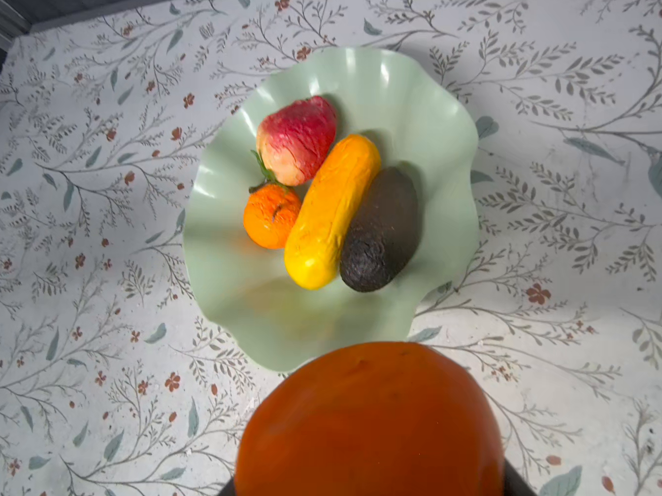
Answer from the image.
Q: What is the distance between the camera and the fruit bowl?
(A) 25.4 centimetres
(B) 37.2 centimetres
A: A
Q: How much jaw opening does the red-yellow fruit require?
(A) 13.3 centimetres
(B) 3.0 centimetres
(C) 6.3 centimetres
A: C
